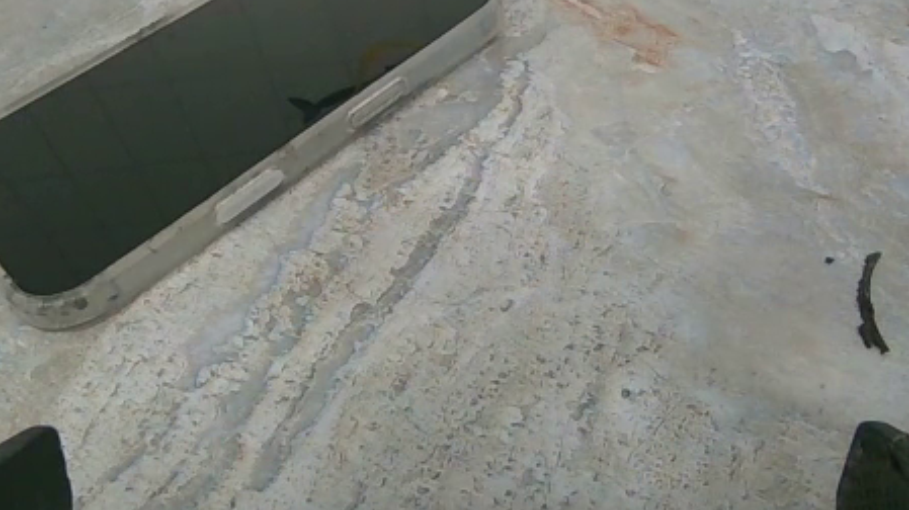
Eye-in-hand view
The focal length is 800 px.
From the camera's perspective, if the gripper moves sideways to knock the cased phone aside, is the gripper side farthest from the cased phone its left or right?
Right
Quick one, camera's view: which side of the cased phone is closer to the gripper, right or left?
Right
